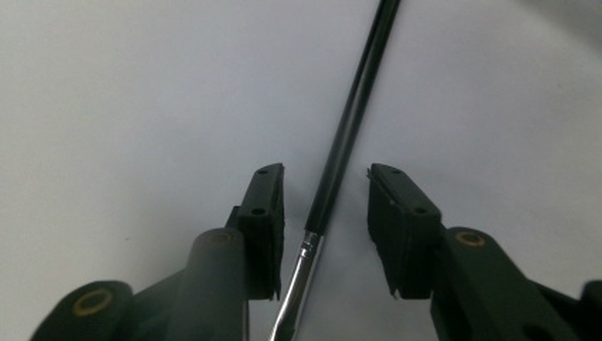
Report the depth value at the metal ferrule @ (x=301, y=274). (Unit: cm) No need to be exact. 11 cm from the camera.
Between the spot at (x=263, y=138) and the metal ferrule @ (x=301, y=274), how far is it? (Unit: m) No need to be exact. Somewhere around 0.05 m.
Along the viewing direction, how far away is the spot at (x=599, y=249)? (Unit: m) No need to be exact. 0.10 m or so.
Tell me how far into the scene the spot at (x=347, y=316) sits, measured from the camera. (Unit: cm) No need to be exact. Somewhere near 11 cm.
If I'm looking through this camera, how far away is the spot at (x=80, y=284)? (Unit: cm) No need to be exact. Its depth is about 12 cm.
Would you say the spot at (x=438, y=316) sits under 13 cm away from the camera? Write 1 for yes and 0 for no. 1
